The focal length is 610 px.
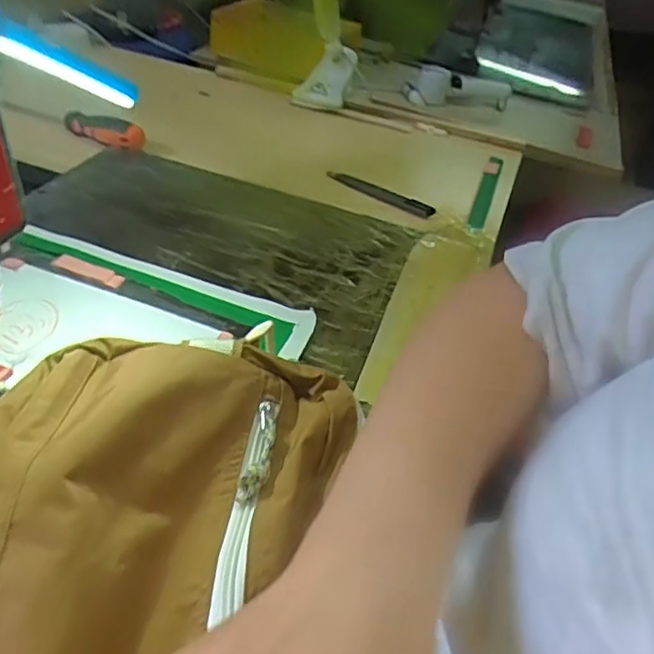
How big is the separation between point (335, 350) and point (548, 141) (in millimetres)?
1317

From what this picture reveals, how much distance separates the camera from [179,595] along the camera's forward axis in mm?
290

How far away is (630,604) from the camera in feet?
0.581

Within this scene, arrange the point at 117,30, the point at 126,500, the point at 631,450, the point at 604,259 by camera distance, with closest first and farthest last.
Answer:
the point at 631,450, the point at 604,259, the point at 126,500, the point at 117,30

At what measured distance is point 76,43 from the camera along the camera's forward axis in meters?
1.138

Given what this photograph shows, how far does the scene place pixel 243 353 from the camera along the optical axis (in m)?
0.385

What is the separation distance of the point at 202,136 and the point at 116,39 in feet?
1.298

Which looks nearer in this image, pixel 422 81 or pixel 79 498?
pixel 79 498

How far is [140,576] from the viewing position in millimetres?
282

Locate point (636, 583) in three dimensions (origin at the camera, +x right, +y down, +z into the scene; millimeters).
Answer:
(90, 75, 179)

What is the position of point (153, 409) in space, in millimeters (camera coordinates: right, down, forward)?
(-92, 44, 324)

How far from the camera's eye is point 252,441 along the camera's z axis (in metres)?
0.355

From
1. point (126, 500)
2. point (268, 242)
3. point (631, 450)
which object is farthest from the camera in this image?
point (268, 242)

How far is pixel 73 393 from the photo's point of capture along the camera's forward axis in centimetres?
33.2

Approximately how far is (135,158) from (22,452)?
51.8 centimetres

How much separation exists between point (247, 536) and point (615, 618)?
184 millimetres

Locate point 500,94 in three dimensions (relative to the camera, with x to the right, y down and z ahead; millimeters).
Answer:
(372, -497, 1307)

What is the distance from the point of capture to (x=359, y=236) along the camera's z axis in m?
0.637

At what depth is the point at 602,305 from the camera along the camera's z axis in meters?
0.260

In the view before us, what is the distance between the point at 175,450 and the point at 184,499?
2.6 cm

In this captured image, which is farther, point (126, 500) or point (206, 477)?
point (206, 477)

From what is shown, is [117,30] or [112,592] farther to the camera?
[117,30]

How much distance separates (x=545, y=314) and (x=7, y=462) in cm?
26.0
